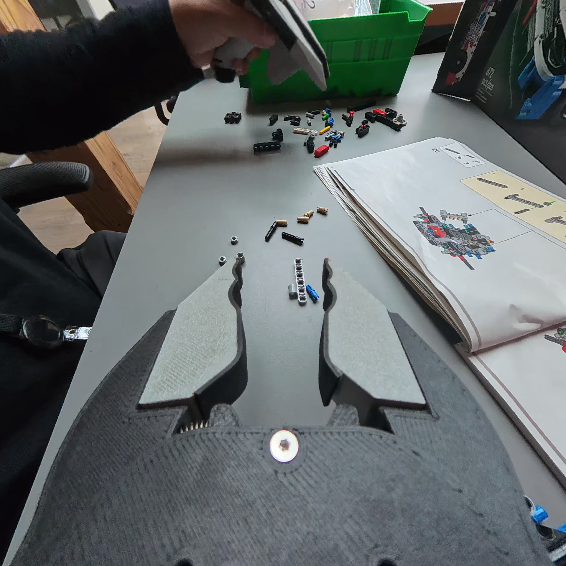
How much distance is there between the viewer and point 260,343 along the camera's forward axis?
18.1 centimetres

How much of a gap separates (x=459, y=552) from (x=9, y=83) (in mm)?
469

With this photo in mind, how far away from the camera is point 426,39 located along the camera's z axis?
55.8cm

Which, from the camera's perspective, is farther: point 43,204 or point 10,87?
point 43,204

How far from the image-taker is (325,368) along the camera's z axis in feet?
0.241

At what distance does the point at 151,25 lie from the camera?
0.842ft

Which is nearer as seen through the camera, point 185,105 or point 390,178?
point 390,178

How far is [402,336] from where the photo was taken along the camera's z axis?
3.24 inches

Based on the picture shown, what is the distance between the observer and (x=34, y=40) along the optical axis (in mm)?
255

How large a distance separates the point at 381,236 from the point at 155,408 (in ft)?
0.717

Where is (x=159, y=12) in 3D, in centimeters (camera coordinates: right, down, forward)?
(-13.2, -28.9, 25.3)

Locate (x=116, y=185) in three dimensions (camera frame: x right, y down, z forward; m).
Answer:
(-0.570, -0.335, 0.816)

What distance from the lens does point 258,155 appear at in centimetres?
33.9

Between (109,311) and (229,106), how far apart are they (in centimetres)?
43.3

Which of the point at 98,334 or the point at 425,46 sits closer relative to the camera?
the point at 98,334

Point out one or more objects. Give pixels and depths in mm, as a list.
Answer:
- grey beam [299,281]: 209 mm
- blue pin [312,292]: 198 mm

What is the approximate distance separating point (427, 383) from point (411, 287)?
15.3 centimetres

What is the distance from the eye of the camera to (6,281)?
0.719ft
